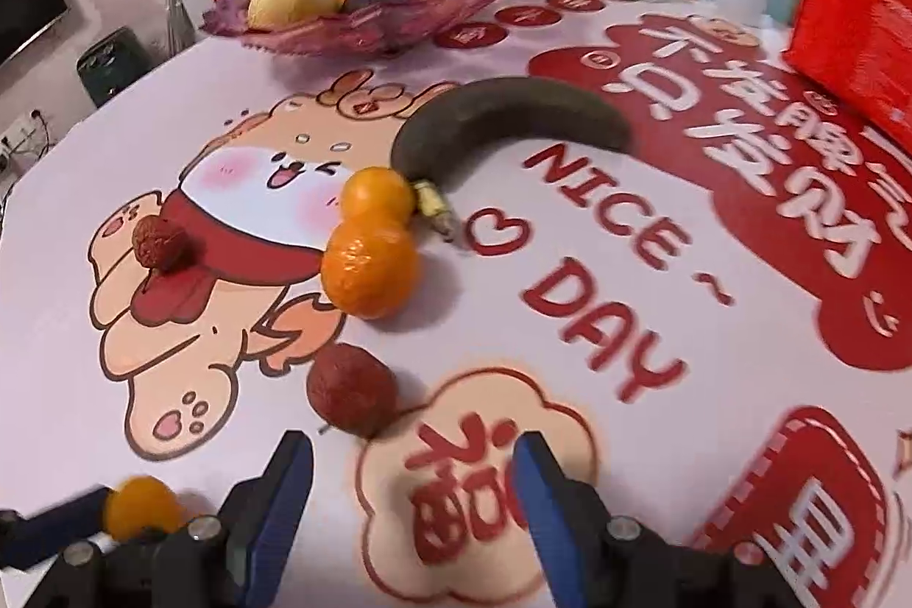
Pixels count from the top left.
Query: Tell me the width of the dark fruit @ 351,389 in the real world. (Unit: centimetres)
Result: I'd say 3.2 cm.
Query: How wide must the gripper open to fit around the orange @ 372,259? (Unit: centimetres)
Result: Roughly 3.7 cm.
